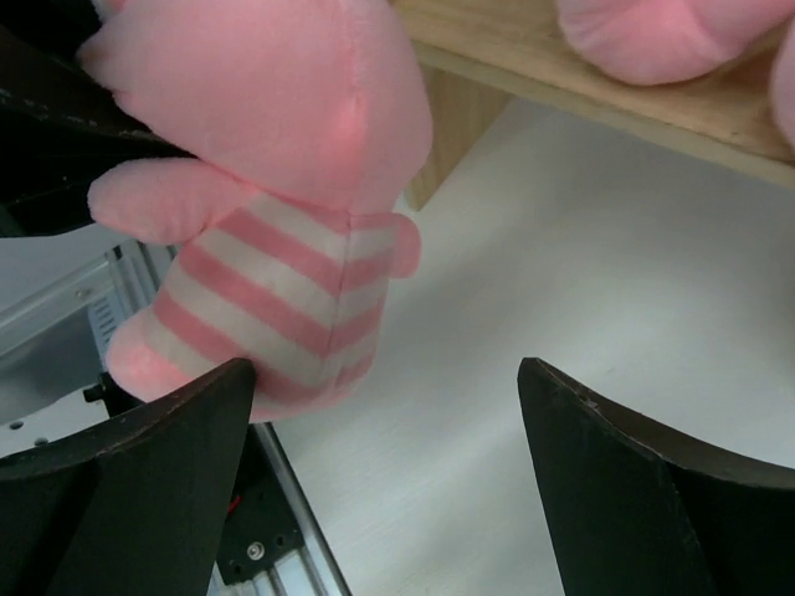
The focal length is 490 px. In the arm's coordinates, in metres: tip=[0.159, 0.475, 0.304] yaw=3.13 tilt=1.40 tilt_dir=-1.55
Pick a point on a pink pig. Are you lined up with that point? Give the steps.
Pink pig: at (296, 99)
Where the gripper would land if lowered straight down: (452, 502)
Gap right in the image ≈ -0.016 m
Gap up in the image ≈ 0.059 m
Image right, in the arm's axes = (cos(yaw), sin(yaw)) = (cos(3.13), sin(3.13)) = (-1.000, 0.012)
Image up, in the arm's axes = (-sin(yaw), cos(yaw)) = (-0.012, -1.000)
Move = gap right × image right + gap up × image up = -0.016 × (-1.000, 0.012) + 0.059 × (-0.012, -1.000) = (0.015, -0.059) m
Target = tip + move = (0.159, 0.475) + (0.015, -0.059) = (0.174, 0.416) m
Length of the move = √(0.015² + (-0.059)²) = 0.061 m
Lined up (within 0.02 m)? 0.061 ≥ 0.02, so no
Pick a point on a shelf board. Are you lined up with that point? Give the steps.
Shelf board: at (501, 44)
Where the gripper would land if lowered straight down: (452, 502)
Gap right in the image ≈ 0.061 m
Gap up in the image ≈ 0.233 m
Image right, in the arm's axes = (cos(yaw), sin(yaw)) = (cos(3.13), sin(3.13)) = (-1.000, 0.012)
Image up, in the arm's axes = (-sin(yaw), cos(yaw)) = (-0.012, -1.000)
Move = gap right × image right + gap up × image up = 0.061 × (-1.000, 0.012) + 0.233 × (-0.012, -1.000) = (-0.064, -0.232) m
Target = tip + move = (0.159, 0.475) + (-0.064, -0.232) = (0.095, 0.243) m
Length of the move = √((-0.064)² + (-0.232)²) = 0.241 m
Lined up (within 0.02 m)? 0.241 ≥ 0.02, so no
